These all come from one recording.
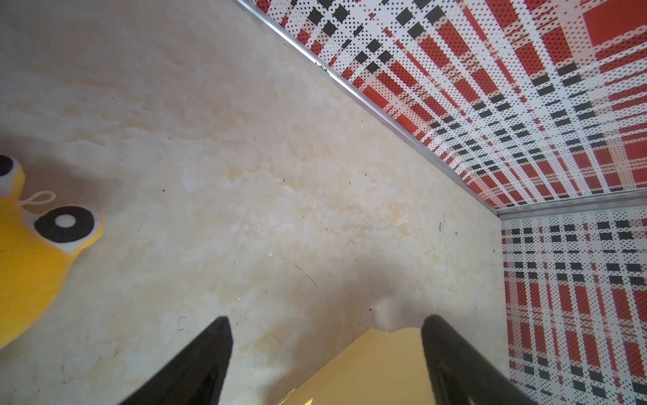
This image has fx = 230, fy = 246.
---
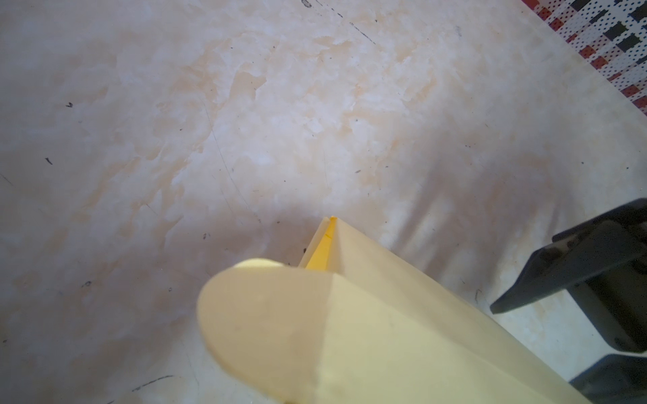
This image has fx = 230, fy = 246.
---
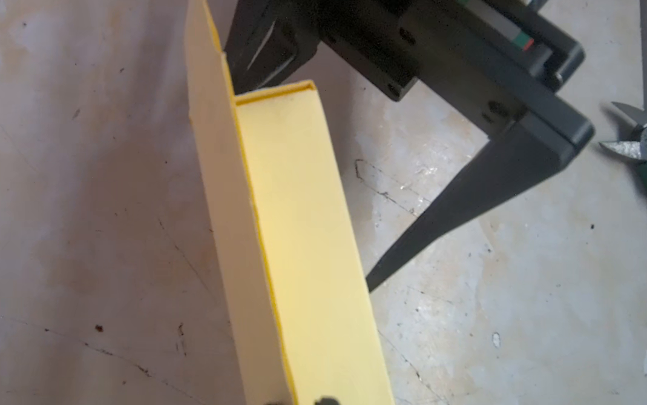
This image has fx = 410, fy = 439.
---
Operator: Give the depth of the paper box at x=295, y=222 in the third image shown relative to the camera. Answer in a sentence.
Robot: The depth is 12.5 cm.
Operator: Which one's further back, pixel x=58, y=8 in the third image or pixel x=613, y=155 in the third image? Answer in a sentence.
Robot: Pixel x=613, y=155 in the third image is deeper.
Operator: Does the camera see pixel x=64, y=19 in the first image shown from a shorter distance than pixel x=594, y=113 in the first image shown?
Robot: yep
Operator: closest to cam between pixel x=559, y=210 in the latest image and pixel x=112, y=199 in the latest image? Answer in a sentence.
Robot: That would be pixel x=112, y=199 in the latest image.
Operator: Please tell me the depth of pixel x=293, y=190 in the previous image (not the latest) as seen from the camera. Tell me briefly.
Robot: 21.2 cm, roughly.
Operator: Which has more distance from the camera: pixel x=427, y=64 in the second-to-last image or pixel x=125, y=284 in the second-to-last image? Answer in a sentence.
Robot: Pixel x=427, y=64 in the second-to-last image is the more distant one.
